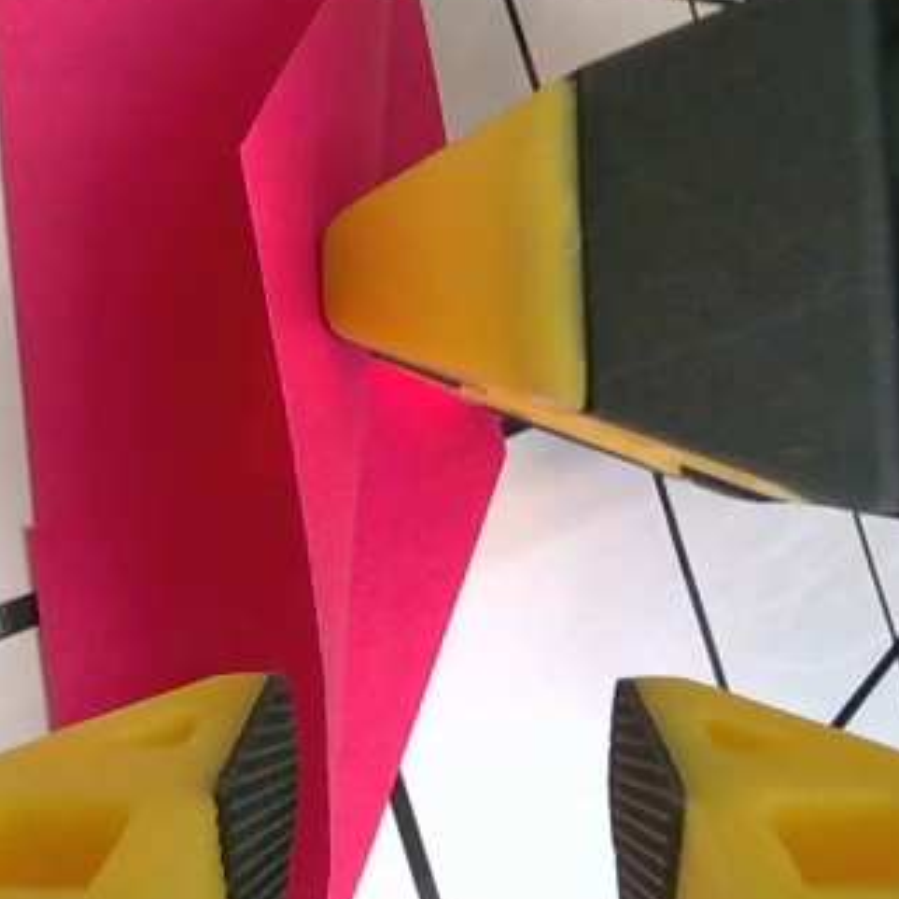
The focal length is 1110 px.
Left or right of the gripper: the paper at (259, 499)? left
How far in the gripper's pointing direction does the paper lie beyond the fingertips? 62 mm
